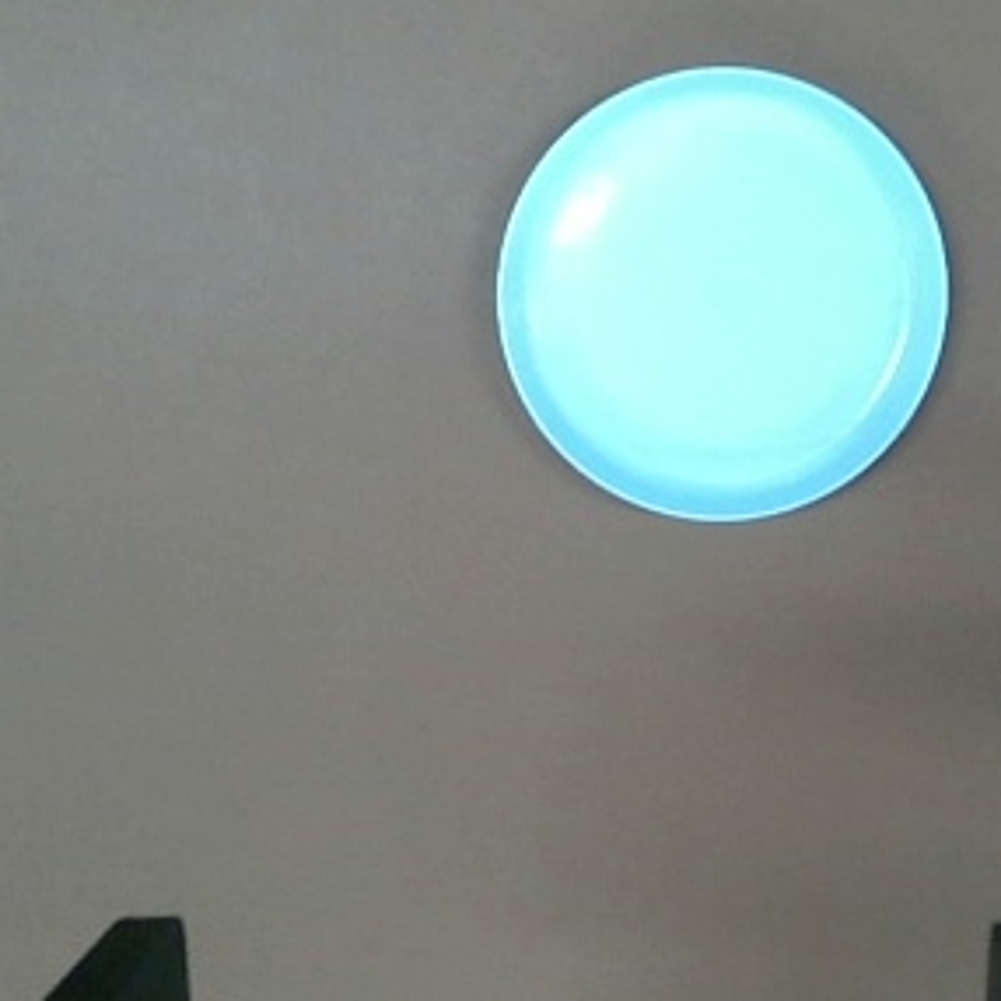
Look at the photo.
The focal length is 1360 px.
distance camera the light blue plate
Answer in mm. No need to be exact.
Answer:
573 millimeters.
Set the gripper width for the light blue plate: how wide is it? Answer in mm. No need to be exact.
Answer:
187 millimeters.
